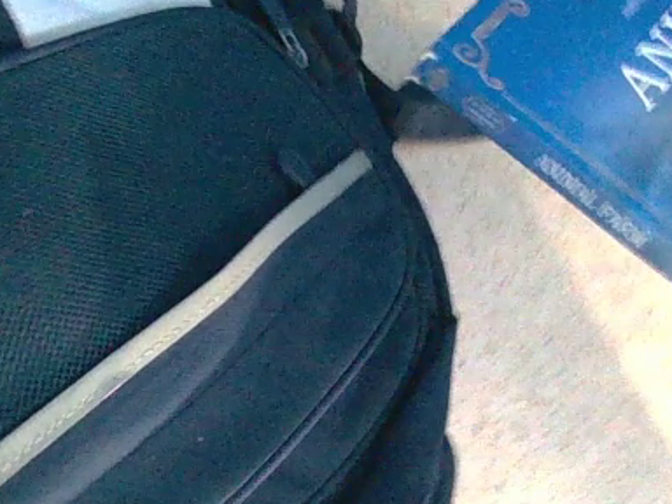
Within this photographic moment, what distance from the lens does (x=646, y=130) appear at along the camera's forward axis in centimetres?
19.4

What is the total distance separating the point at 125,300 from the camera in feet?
0.71

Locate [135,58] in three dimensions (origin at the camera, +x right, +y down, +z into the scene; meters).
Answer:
(-0.073, -0.070, 0.248)

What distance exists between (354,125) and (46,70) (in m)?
0.14

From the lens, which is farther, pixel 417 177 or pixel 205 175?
pixel 417 177

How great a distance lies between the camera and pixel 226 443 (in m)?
0.22

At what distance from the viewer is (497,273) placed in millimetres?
419

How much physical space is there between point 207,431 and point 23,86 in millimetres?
129

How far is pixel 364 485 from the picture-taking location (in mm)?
256

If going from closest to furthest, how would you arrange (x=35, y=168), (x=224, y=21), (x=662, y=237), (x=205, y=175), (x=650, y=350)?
(x=662, y=237)
(x=35, y=168)
(x=205, y=175)
(x=224, y=21)
(x=650, y=350)

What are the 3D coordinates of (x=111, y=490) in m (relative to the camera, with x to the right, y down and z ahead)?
(-0.068, 0.072, 0.197)

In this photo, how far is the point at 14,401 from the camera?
0.611 feet

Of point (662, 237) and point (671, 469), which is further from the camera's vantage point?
point (671, 469)

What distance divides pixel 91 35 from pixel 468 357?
0.25 metres

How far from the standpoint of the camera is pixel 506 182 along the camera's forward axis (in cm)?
45.4

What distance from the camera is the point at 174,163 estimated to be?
0.784 ft

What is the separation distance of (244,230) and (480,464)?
0.20 metres

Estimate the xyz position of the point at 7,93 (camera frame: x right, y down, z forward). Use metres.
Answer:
(-0.107, -0.052, 0.217)

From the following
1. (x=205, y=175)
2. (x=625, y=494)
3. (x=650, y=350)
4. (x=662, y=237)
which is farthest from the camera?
(x=650, y=350)

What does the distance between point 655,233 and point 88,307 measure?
163 millimetres

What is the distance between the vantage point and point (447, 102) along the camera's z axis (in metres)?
0.19

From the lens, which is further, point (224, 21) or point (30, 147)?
point (224, 21)

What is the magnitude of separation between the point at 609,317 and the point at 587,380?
0.06 m
